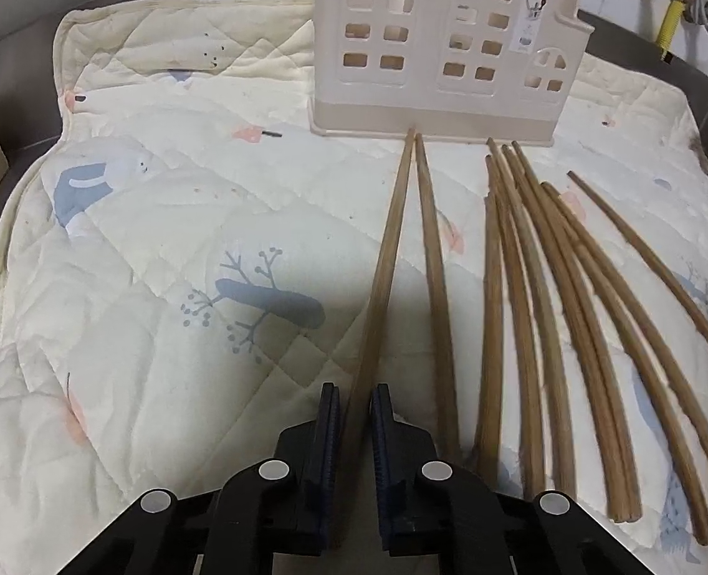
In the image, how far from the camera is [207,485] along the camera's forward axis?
105 millimetres

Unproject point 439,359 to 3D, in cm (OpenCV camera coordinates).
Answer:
(3.2, 2.7, 14.1)

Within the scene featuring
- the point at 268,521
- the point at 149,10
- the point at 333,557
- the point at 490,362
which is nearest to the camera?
the point at 268,521

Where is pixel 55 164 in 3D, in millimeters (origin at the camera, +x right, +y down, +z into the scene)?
(-199, -84, 188)

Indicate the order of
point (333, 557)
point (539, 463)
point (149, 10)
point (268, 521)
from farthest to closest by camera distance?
1. point (149, 10)
2. point (539, 463)
3. point (333, 557)
4. point (268, 521)

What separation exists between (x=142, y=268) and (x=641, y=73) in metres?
0.548

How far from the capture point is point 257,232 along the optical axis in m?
0.176

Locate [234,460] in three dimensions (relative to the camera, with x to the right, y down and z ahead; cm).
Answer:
(-3.9, 5.6, 11.1)

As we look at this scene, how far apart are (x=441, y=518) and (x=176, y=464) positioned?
88mm

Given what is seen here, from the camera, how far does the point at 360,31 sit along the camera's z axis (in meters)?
0.185

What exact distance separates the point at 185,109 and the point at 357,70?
0.128m

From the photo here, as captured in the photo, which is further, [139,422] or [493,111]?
[493,111]

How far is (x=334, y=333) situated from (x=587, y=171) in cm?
23.9

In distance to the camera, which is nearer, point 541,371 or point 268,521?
point 268,521

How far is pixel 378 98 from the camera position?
220mm

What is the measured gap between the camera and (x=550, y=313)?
156mm

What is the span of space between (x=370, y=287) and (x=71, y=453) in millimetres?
138

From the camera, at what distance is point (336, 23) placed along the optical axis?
18.0cm

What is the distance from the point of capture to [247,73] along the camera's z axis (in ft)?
0.858

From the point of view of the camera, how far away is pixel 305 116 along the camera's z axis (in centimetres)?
24.9

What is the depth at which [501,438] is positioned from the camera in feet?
0.401

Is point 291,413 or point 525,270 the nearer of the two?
point 291,413

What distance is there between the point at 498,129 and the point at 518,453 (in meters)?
0.217
